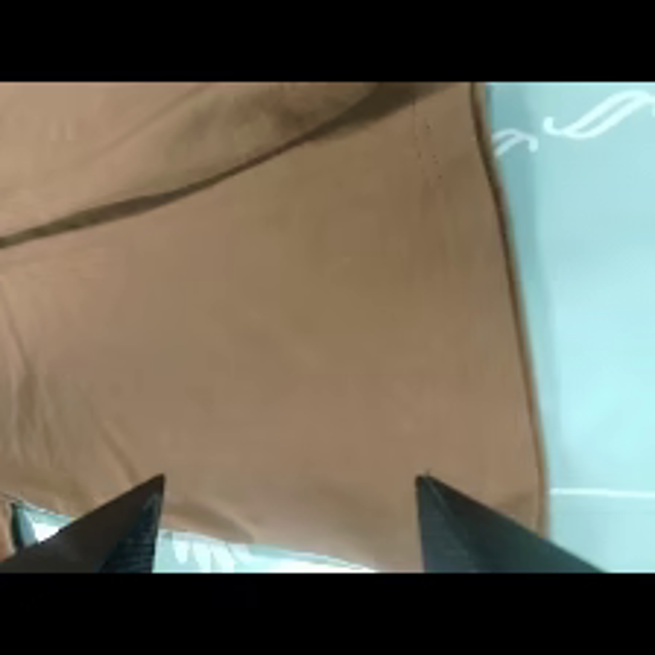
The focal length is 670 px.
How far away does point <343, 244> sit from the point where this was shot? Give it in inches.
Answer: 10.3
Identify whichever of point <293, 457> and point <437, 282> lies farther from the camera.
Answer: point <293, 457>
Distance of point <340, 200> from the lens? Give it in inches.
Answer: 10.1
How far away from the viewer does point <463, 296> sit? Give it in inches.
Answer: 9.3
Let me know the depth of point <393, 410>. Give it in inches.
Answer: 10.5
